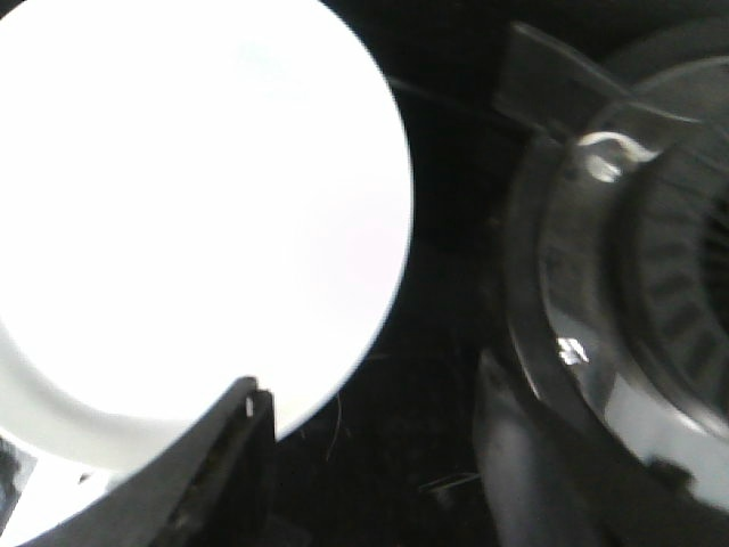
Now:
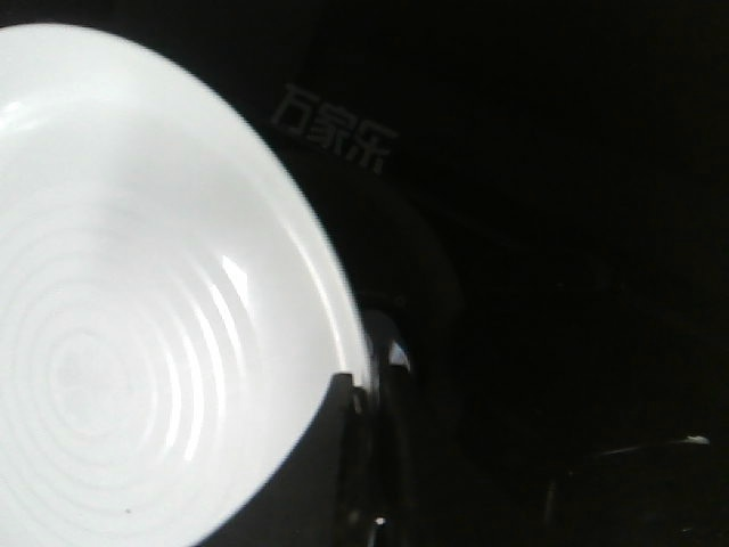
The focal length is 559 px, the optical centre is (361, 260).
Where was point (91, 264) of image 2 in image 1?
out of view
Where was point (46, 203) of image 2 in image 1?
out of view
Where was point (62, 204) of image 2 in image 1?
out of view
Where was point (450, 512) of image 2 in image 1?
on the gripper
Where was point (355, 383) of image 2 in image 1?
on the gripper
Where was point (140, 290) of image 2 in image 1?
out of view
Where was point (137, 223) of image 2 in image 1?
out of view
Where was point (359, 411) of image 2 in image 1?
on the gripper
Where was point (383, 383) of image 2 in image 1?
on the gripper
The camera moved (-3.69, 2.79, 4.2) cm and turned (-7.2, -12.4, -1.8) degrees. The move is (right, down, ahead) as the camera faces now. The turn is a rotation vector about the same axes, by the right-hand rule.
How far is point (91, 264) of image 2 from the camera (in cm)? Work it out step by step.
Same point in image 1: out of view, so can't triangulate
Depth by eye ≈ 14.7 cm
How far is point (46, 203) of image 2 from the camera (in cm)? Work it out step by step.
Same point in image 1: out of view, so can't triangulate
Depth by eye ≈ 14.7 cm
